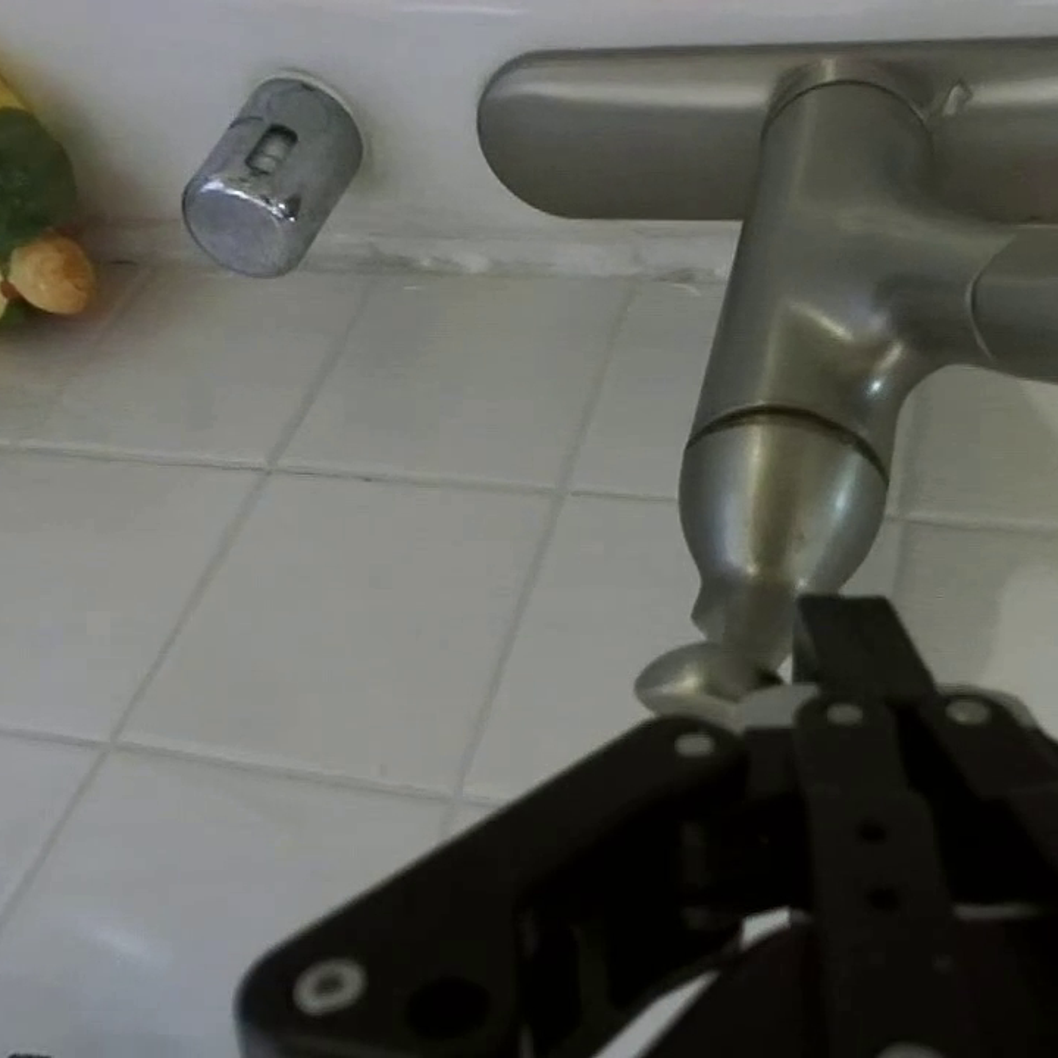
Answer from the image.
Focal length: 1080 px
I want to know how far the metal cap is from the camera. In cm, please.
36.1 cm.
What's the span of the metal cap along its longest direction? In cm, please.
7.5 cm.
